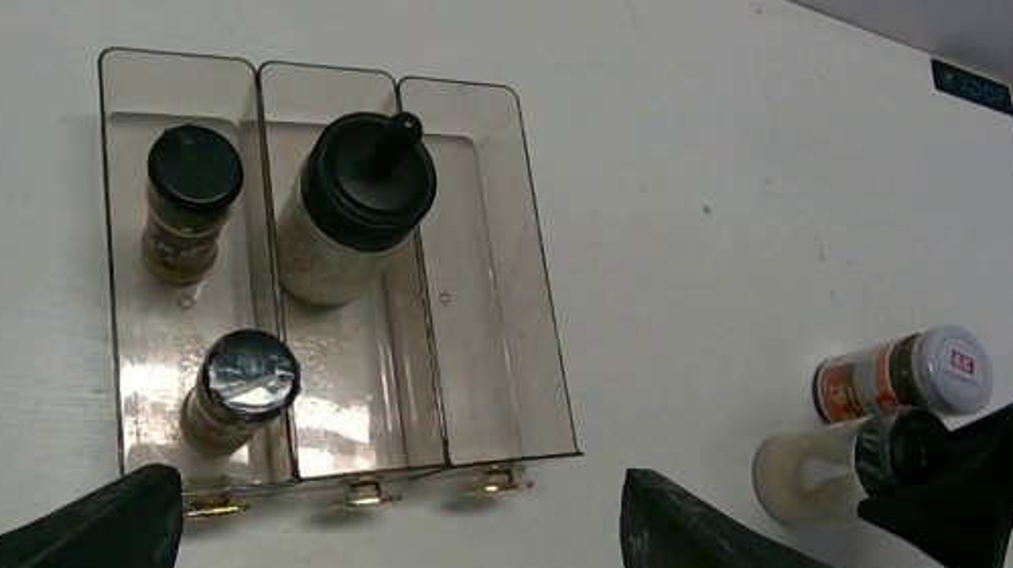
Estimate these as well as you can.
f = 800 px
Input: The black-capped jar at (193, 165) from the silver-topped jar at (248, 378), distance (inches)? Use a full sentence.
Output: Taking depth into account, the black-capped jar at (193, 165) and the silver-topped jar at (248, 378) are 3.8 in apart.
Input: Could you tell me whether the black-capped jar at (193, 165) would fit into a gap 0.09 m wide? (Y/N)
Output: Y.
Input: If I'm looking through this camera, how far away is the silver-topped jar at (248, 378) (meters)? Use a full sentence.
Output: The distance between the lens and the silver-topped jar at (248, 378) is 0.336 m.
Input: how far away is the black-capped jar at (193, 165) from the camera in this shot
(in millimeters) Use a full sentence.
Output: The black-capped jar at (193, 165) has a depth from the camera of 347 mm.
